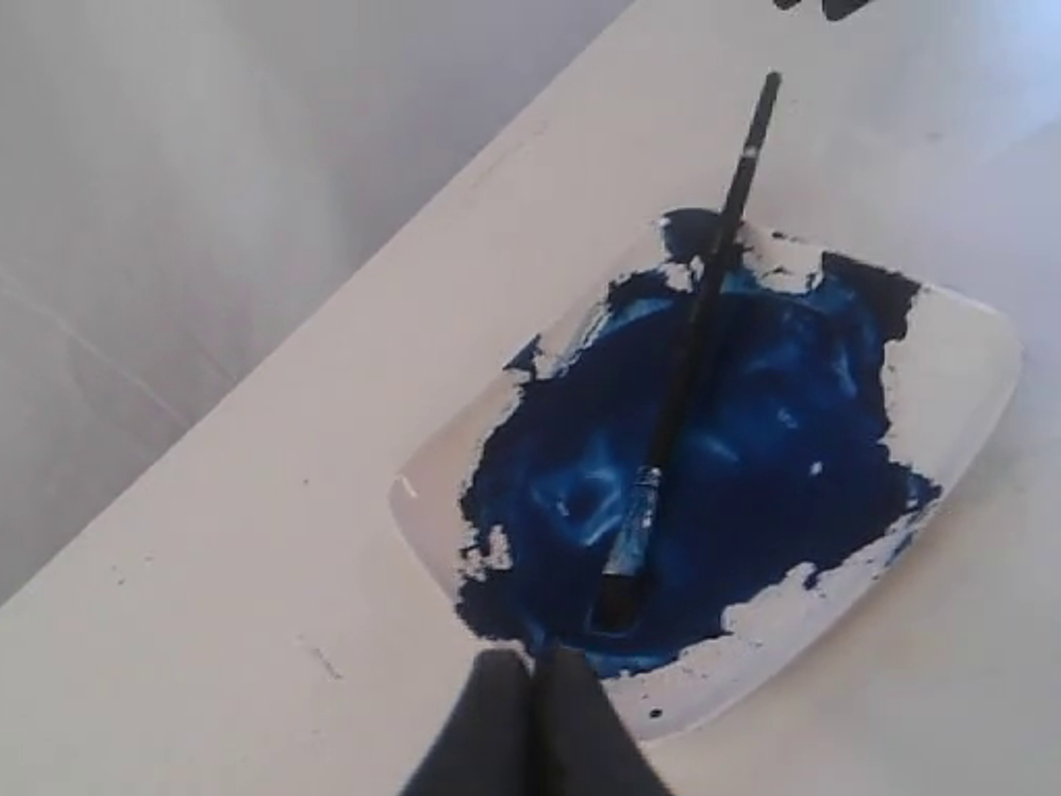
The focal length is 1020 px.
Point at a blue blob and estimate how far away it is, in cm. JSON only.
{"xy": [783, 479], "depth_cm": 42.2}
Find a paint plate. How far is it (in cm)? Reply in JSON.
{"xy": [858, 383], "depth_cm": 43.1}
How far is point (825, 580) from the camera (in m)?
0.384
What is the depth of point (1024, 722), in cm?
32.8
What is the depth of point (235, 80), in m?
0.666
